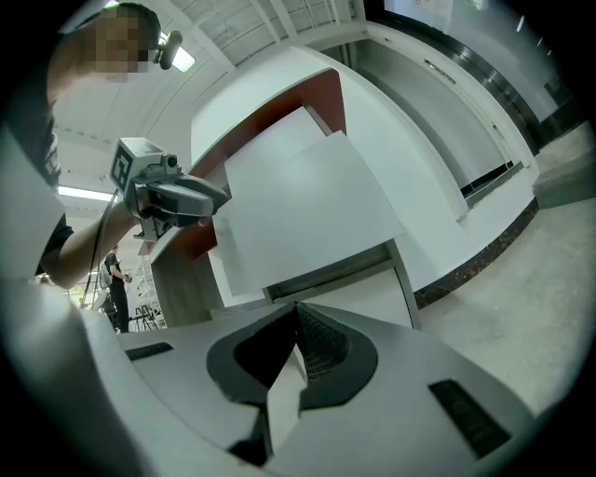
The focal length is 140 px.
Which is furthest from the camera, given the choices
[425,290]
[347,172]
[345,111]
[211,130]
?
[211,130]

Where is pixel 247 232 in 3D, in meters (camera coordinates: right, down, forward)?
(-0.060, -0.005, 0.160)

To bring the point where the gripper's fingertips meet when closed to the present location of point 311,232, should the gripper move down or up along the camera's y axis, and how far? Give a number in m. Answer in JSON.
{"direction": "up", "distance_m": 0.057}

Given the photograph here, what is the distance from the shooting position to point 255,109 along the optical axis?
0.695ft

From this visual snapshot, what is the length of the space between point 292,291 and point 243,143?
32.9 cm

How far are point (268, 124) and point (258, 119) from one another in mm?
26

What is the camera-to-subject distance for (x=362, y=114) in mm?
561

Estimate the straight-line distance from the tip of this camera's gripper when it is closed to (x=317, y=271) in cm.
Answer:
11.8

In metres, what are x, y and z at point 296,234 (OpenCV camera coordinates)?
(-0.001, -0.002, 0.137)

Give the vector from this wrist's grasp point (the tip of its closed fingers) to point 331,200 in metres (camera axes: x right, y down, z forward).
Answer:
(0.038, -0.086, 0.019)

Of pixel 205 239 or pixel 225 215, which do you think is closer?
pixel 225 215

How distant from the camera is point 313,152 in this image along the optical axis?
0.136 m

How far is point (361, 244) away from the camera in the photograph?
11.4cm

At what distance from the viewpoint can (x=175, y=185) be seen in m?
0.147

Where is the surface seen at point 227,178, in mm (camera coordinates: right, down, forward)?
(-144, -119, 260)

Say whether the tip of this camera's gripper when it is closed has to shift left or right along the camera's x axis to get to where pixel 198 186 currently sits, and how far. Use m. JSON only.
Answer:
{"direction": "left", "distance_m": 0.157}

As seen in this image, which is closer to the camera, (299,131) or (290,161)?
(290,161)

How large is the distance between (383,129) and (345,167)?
715 millimetres

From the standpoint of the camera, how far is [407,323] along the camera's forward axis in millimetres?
158

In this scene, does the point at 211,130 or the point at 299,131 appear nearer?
the point at 299,131

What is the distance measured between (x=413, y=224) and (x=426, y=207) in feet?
0.339

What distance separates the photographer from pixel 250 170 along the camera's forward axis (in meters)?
0.238

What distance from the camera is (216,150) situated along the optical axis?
25.9cm

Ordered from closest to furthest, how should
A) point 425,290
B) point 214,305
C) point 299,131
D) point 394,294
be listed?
point 394,294
point 299,131
point 425,290
point 214,305

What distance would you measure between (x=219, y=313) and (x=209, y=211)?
69.6 cm

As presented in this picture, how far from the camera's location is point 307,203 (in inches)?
5.28

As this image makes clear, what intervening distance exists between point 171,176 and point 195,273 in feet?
2.273
